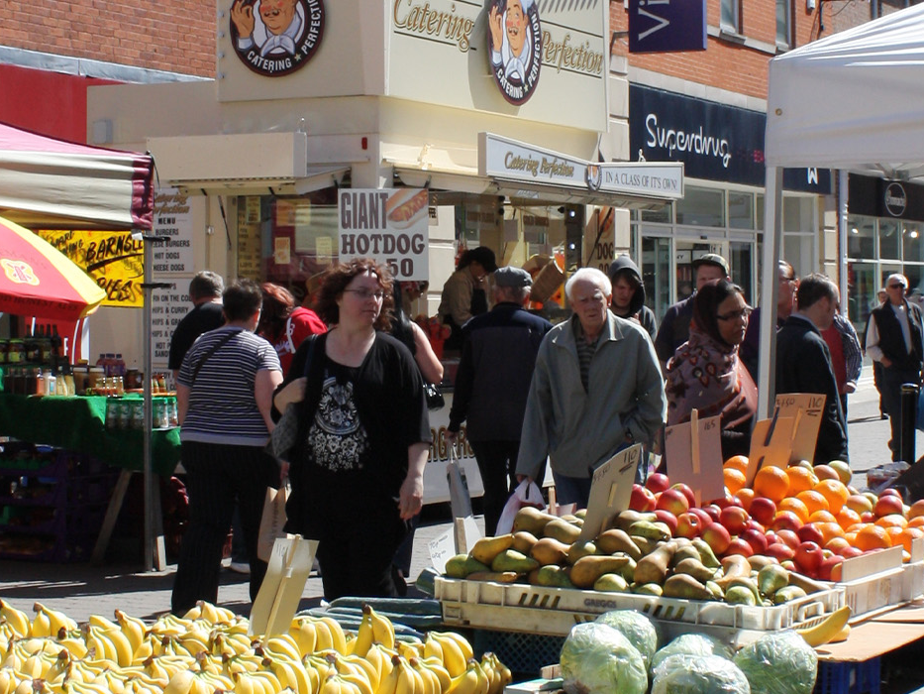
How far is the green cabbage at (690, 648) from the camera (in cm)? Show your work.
Edge pixels: (651, 660), (730, 648)
True size: about 17.8 cm
Size in pixels = sqrt((730 - 651)^2 + (660 - 648)^2) = 80 px
Focal length: about 1580 px
Depth = focal length * true size / size in pixels = 1580 * 17.8 / 80 = 351.6 cm
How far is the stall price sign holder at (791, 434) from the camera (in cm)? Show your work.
Edge pixels: (786, 393), (786, 466)
True size: about 25.9 cm
Size in pixels = 466 - 393 = 73 px
Depth = focal length * true size / size in pixels = 1580 * 25.9 / 73 = 560.6 cm
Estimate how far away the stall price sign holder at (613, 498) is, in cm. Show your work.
Edge pixels: (628, 446), (594, 538)
True size: about 25.8 cm
Size in pixels = sqrt((628 - 594)^2 + (538 - 446)^2) = 98 px
Depth = focal length * true size / size in pixels = 1580 * 25.8 / 98 = 416.0 cm
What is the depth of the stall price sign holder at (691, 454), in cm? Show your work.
Edge pixels: (699, 417), (700, 502)
True size: about 26.6 cm
Size in pixels = sqrt((700 - 699)^2 + (502 - 417)^2) = 85 px
Depth = focal length * true size / size in pixels = 1580 * 26.6 / 85 = 494.4 cm
